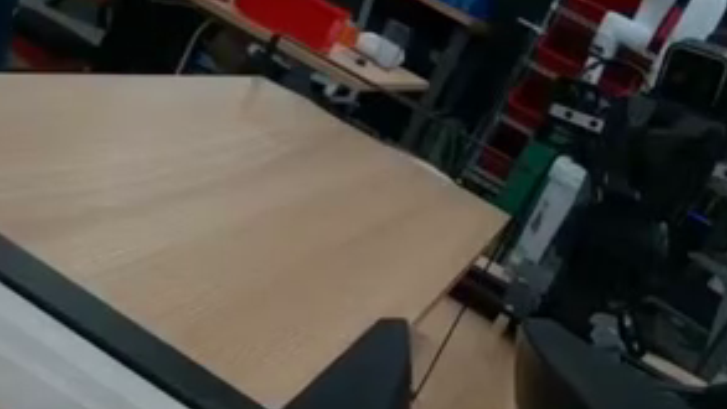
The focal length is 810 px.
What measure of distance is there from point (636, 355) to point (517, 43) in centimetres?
260.2

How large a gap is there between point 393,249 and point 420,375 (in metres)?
0.24

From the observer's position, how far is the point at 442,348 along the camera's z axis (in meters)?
0.65

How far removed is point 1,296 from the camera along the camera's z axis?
190 millimetres

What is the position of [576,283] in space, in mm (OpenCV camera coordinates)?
(203, 75, 754)

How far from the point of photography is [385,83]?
7.996 feet

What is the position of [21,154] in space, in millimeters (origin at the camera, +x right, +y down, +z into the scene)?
(-113, -16, 271)

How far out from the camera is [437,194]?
50.6 cm

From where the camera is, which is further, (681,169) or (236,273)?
(681,169)

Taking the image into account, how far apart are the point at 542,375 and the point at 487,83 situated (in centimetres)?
321.3

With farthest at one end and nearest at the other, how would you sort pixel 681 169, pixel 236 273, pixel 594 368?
1. pixel 681 169
2. pixel 236 273
3. pixel 594 368

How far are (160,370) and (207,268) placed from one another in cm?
12.1

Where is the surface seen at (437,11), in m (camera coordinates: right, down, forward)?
(0.290, -0.745, 3.106)

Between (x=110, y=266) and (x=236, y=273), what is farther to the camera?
(x=236, y=273)

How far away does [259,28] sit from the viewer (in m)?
2.25

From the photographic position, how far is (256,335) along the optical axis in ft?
0.79

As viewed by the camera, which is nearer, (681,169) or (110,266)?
(110,266)

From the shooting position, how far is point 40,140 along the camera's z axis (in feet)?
0.95

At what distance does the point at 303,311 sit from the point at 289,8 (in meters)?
2.15

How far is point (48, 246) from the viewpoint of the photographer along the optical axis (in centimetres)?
23.1

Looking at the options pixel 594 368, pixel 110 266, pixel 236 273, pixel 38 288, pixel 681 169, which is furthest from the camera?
pixel 681 169

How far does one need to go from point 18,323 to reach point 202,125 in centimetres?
22.8

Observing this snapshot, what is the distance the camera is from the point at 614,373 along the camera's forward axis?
0.09 meters
